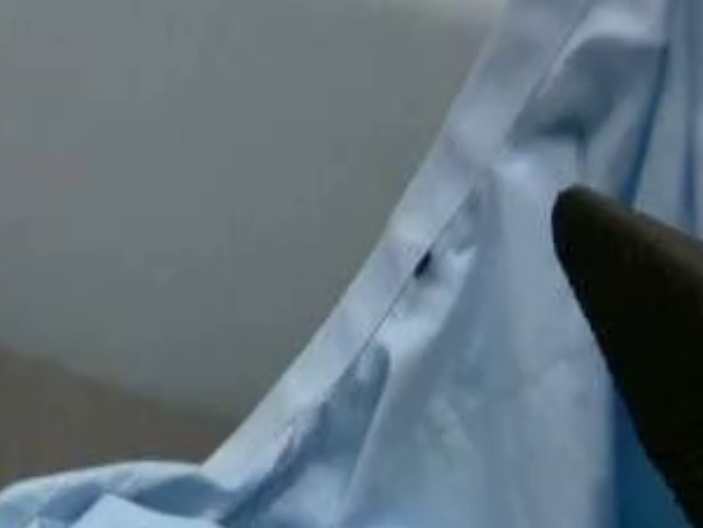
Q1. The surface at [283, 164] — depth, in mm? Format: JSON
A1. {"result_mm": 738}

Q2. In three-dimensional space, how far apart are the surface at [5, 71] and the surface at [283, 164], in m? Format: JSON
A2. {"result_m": 0.285}

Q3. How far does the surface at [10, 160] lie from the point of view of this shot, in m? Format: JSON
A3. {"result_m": 0.711}

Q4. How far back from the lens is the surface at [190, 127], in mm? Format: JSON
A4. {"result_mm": 722}

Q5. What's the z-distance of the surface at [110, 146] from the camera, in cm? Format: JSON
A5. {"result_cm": 71.8}

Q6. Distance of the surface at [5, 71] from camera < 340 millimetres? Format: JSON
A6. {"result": false}

